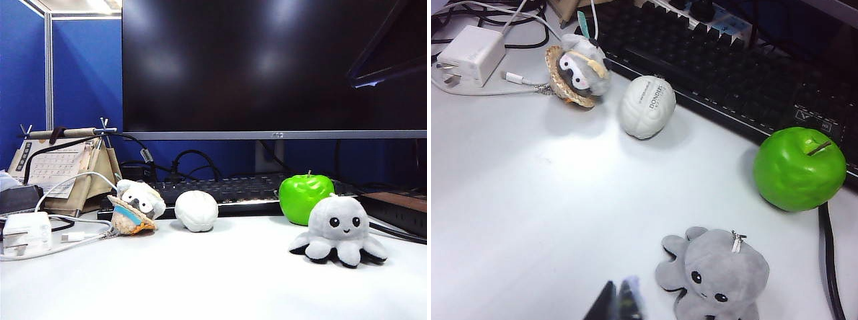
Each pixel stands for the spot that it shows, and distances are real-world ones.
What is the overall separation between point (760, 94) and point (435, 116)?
0.356m

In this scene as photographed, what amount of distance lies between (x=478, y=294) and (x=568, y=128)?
0.180 m

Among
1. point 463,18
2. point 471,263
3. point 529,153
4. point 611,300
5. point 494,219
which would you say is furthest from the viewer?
point 463,18

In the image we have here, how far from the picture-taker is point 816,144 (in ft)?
1.012

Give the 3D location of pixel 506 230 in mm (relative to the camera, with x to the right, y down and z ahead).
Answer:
(-113, 58, 270)

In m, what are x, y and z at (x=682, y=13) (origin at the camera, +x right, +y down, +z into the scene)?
(0.060, -0.227, 0.506)

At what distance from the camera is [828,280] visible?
0.289 metres

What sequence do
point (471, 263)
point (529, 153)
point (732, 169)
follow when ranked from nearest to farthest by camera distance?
point (471, 263)
point (529, 153)
point (732, 169)

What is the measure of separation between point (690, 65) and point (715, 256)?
0.847 ft

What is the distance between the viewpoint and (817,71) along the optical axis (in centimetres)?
42.9

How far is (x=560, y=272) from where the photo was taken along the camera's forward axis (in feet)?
0.843

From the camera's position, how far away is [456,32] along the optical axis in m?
0.419

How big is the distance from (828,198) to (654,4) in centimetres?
37.7

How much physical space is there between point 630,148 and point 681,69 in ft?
0.411

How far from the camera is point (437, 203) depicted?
0.275 m

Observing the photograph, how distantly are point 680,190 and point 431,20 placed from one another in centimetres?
37.3

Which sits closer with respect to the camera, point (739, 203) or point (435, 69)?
point (739, 203)

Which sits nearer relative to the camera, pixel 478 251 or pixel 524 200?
pixel 478 251

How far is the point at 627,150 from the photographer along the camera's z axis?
351 millimetres

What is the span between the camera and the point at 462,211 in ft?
0.900

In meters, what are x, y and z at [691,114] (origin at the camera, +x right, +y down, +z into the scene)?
(0.059, -0.057, 0.408)

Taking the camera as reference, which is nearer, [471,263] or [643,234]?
[471,263]

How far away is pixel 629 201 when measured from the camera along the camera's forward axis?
31.0cm
